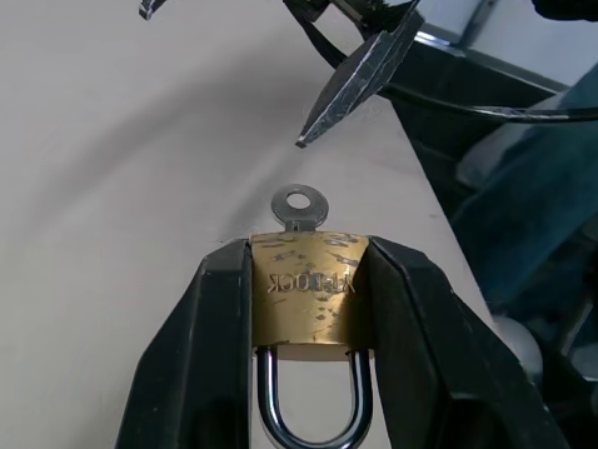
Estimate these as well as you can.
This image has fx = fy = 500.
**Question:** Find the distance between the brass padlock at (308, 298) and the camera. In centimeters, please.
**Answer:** 8.8cm.

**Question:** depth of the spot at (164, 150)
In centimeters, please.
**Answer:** 26.4cm.

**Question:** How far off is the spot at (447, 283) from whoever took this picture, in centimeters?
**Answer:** 8.0cm.

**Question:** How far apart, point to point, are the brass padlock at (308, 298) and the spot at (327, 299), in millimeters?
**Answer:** 3mm.

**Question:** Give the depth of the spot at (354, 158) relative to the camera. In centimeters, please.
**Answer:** 31.1cm.

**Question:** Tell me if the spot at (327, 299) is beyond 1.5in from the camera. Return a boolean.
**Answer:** True

